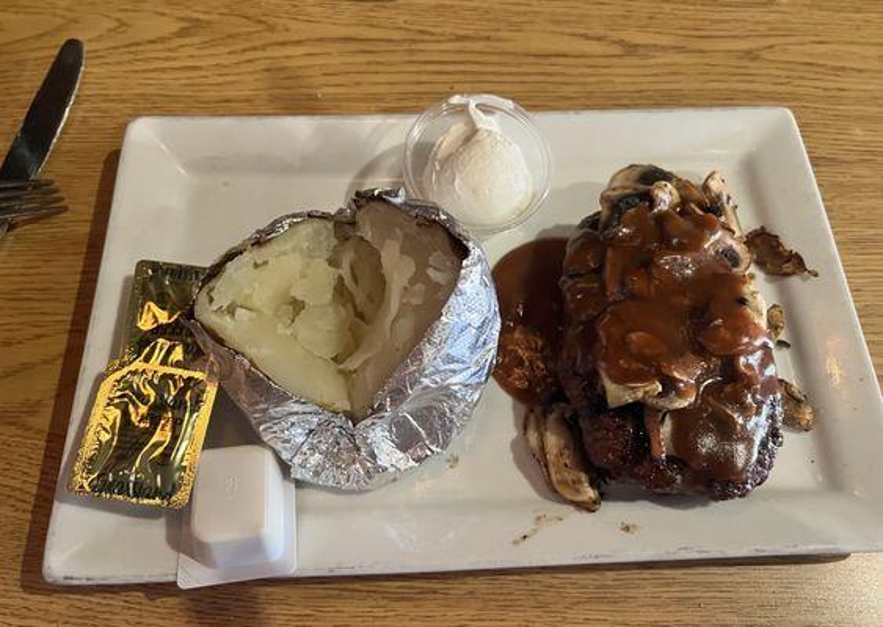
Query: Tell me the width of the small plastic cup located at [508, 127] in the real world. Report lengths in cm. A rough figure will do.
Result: About 6 cm.
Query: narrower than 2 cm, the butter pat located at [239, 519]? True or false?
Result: False.
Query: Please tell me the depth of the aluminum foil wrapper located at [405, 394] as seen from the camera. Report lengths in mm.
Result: About 394 mm.
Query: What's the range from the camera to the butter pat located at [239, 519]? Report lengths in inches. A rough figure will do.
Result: About 16 in.
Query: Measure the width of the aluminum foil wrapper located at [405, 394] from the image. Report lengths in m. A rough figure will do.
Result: About 0.10 m.
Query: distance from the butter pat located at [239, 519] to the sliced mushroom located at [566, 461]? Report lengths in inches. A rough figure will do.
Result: About 5 in.
